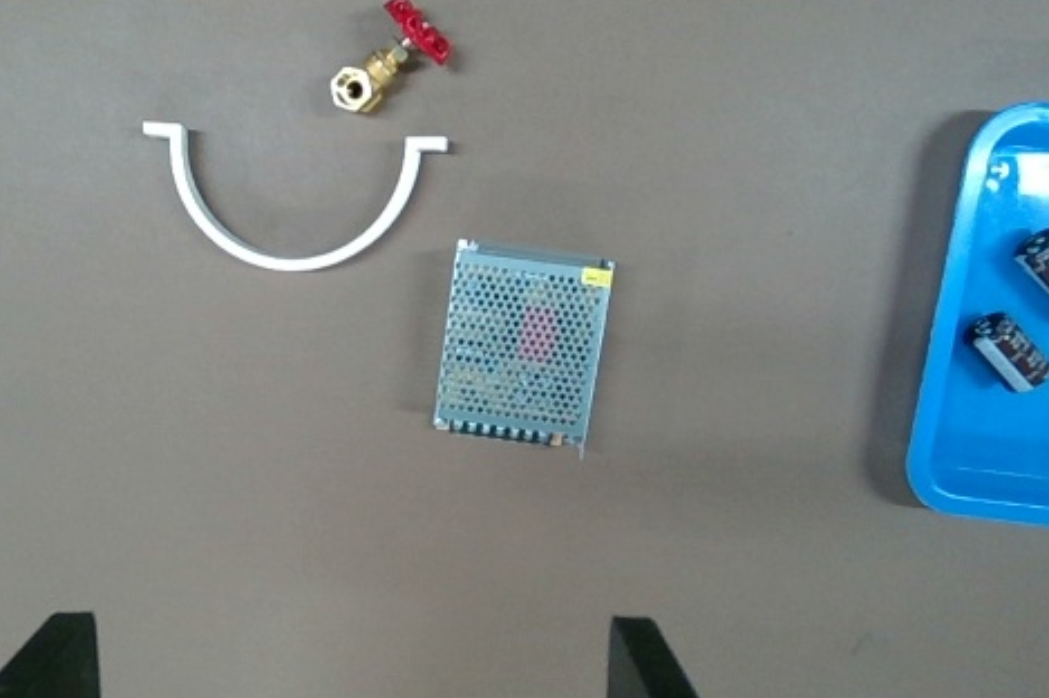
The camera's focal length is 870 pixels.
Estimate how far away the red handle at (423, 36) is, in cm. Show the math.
True size ≈ 5.0 cm
Opposite edges: (390, 0), (446, 61)
Apparent size = √((446 - 390)² + (61 - 0)²) = 83 px
Depth = focal length · true size / apparent size = 870 · 5.0 / 83 = 52.4 cm
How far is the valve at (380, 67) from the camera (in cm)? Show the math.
True size ≈ 7.5 cm
Opposite edges: (339, 109), (426, 22)
Apparent size = √((426 - 339)² + (109 - 22)²) = 123 px
Depth = focal length · true size / apparent size = 870 · 7.5 / 123 = 53.0 cm
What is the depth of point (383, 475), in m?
0.612
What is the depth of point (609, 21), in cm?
55.7
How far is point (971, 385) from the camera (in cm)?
57.7
